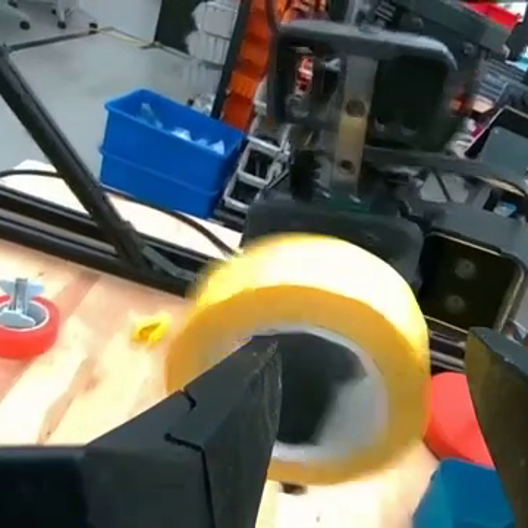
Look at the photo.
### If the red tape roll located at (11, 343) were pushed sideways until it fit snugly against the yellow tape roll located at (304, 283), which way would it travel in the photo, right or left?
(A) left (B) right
B

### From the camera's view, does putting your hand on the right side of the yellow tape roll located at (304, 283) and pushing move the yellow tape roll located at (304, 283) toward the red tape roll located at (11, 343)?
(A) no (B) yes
B

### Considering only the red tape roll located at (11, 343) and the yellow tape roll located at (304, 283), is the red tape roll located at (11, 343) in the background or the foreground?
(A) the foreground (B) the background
B

